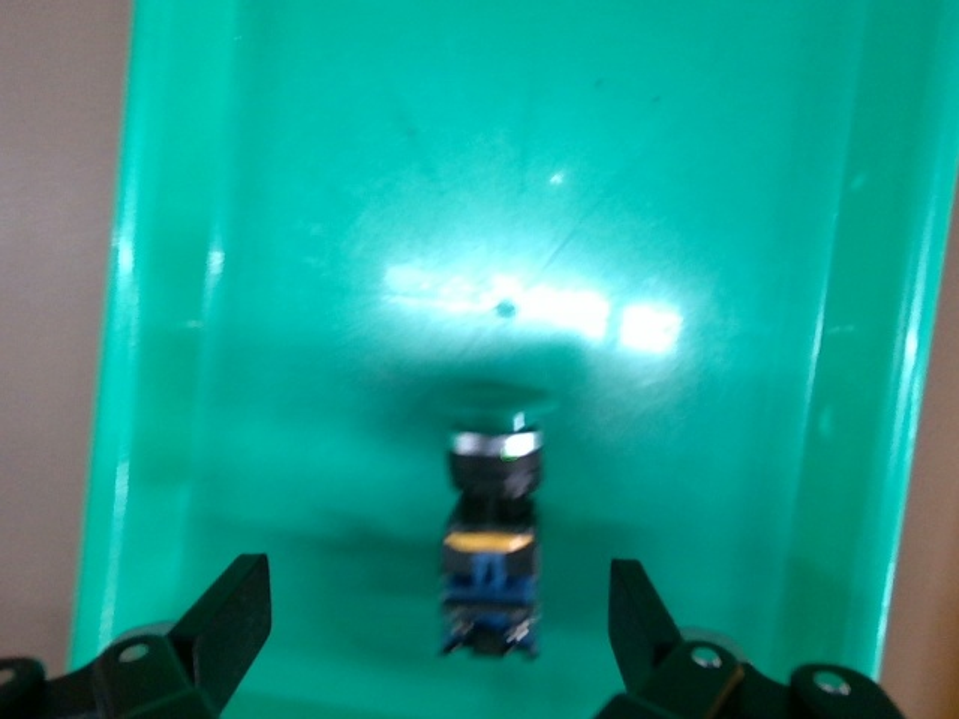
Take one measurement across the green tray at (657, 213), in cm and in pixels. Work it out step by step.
Actual size ≈ 25.4 cm
Edges: (104, 359), (925, 359)
Size in the image = 925 − 104 = 821 px
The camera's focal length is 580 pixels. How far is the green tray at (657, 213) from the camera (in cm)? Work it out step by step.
Depth = focal length × actual size / size in the image = 580 × 25.4 / 821 = 17.9 cm
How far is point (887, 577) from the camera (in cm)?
17.6
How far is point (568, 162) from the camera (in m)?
0.197
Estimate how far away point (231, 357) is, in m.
0.206
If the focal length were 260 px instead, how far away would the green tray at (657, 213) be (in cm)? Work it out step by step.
Depth = focal length × actual size / size in the image = 260 × 25.4 / 821 = 8.0 cm
